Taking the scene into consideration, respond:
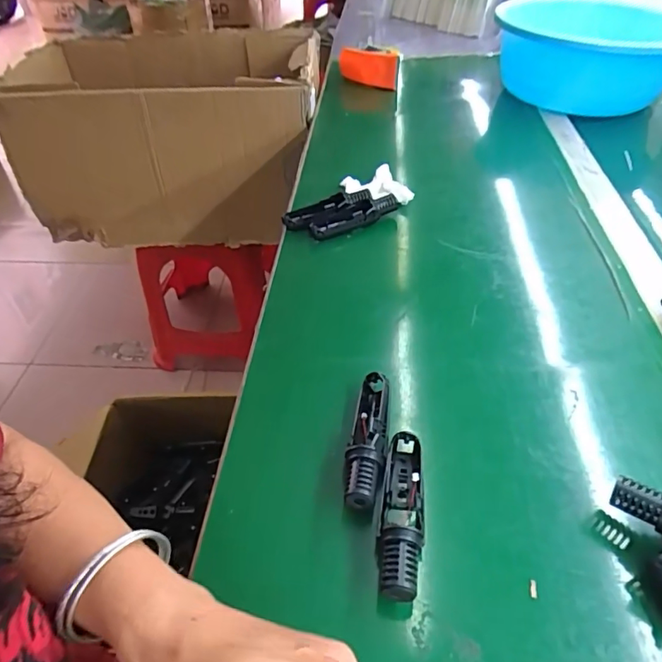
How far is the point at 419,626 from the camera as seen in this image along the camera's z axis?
0.317 m

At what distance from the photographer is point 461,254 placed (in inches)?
23.59

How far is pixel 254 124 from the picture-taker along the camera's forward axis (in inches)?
37.93

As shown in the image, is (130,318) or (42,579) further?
(130,318)

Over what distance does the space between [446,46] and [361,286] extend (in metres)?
1.071

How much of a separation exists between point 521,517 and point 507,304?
0.241 metres

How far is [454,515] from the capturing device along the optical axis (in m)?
0.372

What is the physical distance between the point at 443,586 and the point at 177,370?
1.271m

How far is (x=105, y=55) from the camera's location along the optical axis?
1268 mm

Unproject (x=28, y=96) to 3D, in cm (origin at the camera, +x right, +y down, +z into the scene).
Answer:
(-57.9, -44.7, 94.5)

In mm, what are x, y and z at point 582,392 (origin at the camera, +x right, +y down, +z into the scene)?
(224, 55, 447)

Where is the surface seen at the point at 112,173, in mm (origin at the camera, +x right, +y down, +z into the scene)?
(-463, -334, 1050)

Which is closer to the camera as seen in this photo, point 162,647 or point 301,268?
point 162,647

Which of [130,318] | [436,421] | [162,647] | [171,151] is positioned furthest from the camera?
[130,318]

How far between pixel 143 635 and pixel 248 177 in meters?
0.956

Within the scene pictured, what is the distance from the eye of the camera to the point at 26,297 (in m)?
1.992

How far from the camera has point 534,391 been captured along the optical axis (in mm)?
448

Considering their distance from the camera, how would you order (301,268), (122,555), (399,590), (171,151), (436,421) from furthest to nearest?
(171,151), (301,268), (436,421), (399,590), (122,555)

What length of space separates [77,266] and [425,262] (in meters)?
1.729

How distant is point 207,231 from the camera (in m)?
1.105

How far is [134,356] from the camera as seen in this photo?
60.16 inches

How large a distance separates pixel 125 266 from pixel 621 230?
65.85 inches

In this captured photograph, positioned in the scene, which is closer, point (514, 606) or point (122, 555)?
point (122, 555)
